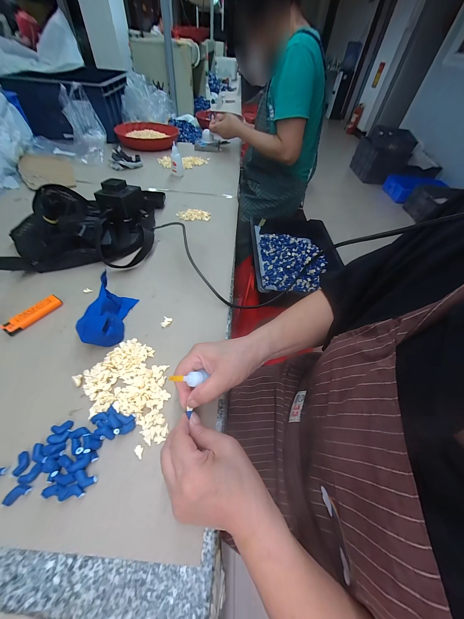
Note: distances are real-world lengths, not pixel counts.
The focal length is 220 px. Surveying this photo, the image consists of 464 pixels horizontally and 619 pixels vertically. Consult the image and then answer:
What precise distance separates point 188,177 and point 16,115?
1.913ft

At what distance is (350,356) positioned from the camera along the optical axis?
9.05 inches

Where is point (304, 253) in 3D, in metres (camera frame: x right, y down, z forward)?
(0.268, -0.205, 0.816)

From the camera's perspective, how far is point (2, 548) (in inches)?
7.88

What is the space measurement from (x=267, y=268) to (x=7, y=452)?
76.9 cm

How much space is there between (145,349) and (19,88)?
1215 millimetres

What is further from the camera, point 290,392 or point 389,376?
point 290,392

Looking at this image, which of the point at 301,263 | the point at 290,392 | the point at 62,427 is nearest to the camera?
the point at 62,427

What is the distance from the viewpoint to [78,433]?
0.830 feet

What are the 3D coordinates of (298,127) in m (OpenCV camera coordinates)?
(0.221, -0.609, 0.743)

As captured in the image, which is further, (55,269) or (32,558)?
(55,269)

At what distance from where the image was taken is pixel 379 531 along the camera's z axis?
0.511 feet

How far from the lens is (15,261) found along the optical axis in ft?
1.289

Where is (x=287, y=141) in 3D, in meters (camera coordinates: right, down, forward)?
(0.194, -0.583, 0.772)

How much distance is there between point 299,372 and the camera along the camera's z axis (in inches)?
16.93

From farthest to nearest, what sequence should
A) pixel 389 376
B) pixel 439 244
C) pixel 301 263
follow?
pixel 301 263, pixel 439 244, pixel 389 376

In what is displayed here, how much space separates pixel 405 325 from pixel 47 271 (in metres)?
0.548

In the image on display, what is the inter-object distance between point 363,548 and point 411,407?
0.371ft

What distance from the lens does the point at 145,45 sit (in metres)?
1.506

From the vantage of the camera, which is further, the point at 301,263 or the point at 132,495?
the point at 301,263

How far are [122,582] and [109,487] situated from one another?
72 millimetres

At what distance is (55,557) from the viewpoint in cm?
19.9

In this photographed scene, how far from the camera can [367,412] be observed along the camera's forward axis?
0.185 meters
